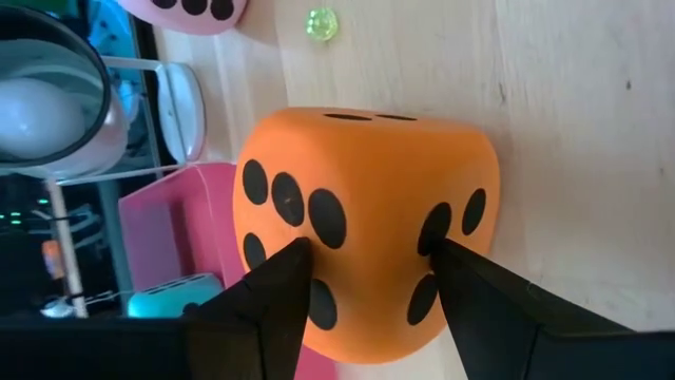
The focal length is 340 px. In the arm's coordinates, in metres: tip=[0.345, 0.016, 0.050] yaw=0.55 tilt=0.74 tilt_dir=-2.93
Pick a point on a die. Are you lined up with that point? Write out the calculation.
Die: at (364, 226)
Where the gripper would land if lowered straight down: (372, 253)
Error right in the picture ≈ 0.009 m (measured in the arm's xy plane; from this camera angle, the point appears left of the landing spot)
Error up in the picture ≈ 0.013 m
Picture right, in the arm's axes = (cos(yaw), sin(yaw)) = (cos(0.55), sin(0.55)) = (0.853, 0.523)
Picture up, in the arm's axes = (-sin(yaw), cos(yaw)) = (-0.523, 0.853)
Move = error right × picture right + error up × picture up = 0.009 × (0.853, 0.523) + 0.013 × (-0.523, 0.853) = (0.001, 0.016) m
Goal = tip + move = (0.345, 0.016) + (0.001, 0.016) = (0.346, 0.032) m
Length of the move = √(0.001² + 0.016²) = 0.016 m
Lined up (within 0.02 m)? 0.016 < 0.02, so yes
